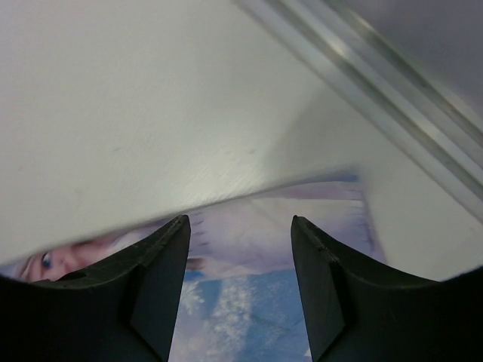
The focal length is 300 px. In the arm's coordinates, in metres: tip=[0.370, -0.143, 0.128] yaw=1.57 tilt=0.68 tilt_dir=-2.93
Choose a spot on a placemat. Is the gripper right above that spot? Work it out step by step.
Placemat: pixel (249, 302)
Where the gripper would land: (264, 176)
Offset right in the image: about -0.014 m
Offset up in the image: about -0.126 m
Image right, in the arm's axes = (cos(yaw), sin(yaw)) = (cos(1.57), sin(1.57)) = (0.001, 1.000)
Image up, in the arm's axes = (-sin(yaw), cos(yaw)) = (-1.000, 0.001)
Move = offset right * image right + offset up * image up = -0.014 * (0.001, 1.000) + (-0.126) * (-1.000, 0.001) = (0.126, -0.014) m
Target = tip + move = (0.370, -0.143) + (0.126, -0.014) = (0.496, -0.157) m
Distance to move = sqrt(0.126^2 + (-0.014)^2) = 0.127 m
Lined up (within 0.02 m)? 0.127 >= 0.02, so no
